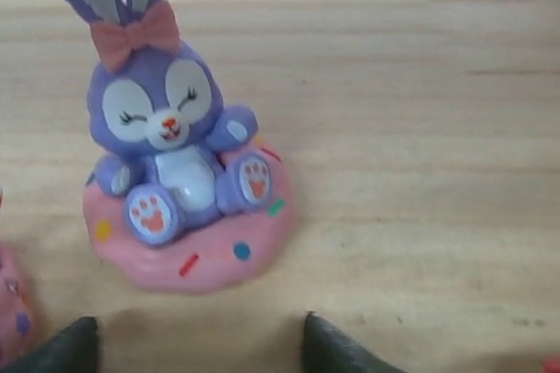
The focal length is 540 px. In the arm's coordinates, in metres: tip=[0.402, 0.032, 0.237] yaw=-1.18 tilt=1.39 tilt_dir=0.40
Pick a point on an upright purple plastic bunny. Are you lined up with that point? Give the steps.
Upright purple plastic bunny: pixel (169, 131)
Going straight down, the gripper lands at: (200, 336)
Offset right in the image ≈ -0.004 m
Offset up in the image ≈ 0.043 m
Image right, in the arm's axes = (cos(yaw), sin(yaw)) = (cos(-1.18), sin(-1.18)) = (0.381, -0.925)
Image up, in the arm's axes = (-sin(yaw), cos(yaw)) = (0.925, 0.381)
Move = offset right × image right + offset up × image up = -0.004 × (0.381, -0.925) + 0.043 × (0.925, 0.381) = (0.038, 0.020) m
New position = tip + move = (0.402, 0.032) + (0.038, 0.020) = (0.440, 0.052) m
Length of the move = √(0.038² + 0.020²) = 0.043 m
Lined up (within 0.02 m)? 0.043 ≥ 0.02, so no
